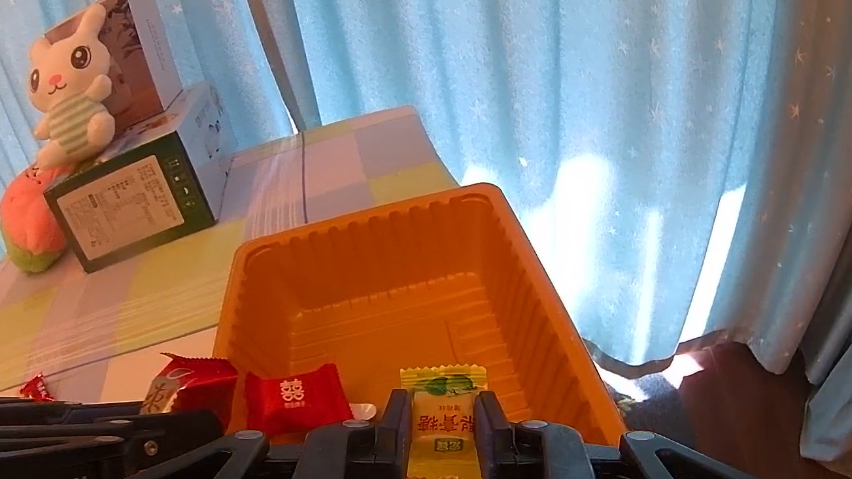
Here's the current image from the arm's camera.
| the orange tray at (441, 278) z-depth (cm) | 40.2 |
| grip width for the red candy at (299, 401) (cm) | 3.5 |
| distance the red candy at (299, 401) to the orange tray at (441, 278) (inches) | 6.5 |
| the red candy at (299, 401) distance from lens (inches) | 11.2 |
